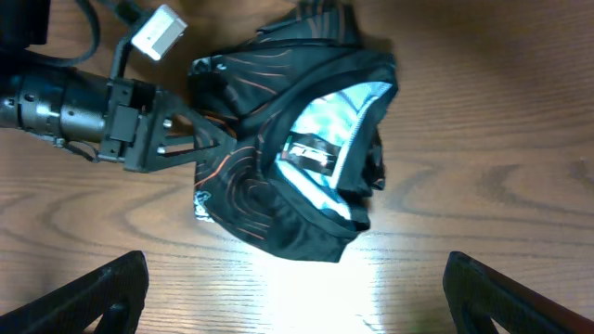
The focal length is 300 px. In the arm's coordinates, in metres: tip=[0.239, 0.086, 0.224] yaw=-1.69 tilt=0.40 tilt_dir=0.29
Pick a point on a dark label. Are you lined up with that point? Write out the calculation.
Dark label: pixel (308, 151)
Where the gripper would land: (329, 188)
Error right in the picture ≈ -0.020 m
Error up in the picture ≈ 0.036 m
Picture right, in the arm's axes = (cos(yaw), sin(yaw)) = (cos(-1.69), sin(-1.69)) = (-0.119, -0.993)
Picture up, in the arm's axes = (-sin(yaw), cos(yaw)) = (0.993, -0.119)
Move = error right * picture right + error up * picture up = -0.020 * (-0.119, -0.993) + 0.036 * (0.993, -0.119) = (0.038, 0.016) m
Goal = tip + move = (0.239, 0.086) + (0.038, 0.016) = (0.277, 0.102) m
Distance to move = sqrt(0.038^2 + 0.016^2) = 0.041 m
Lined up (within 0.02 m)? 0.041 >= 0.02, so no
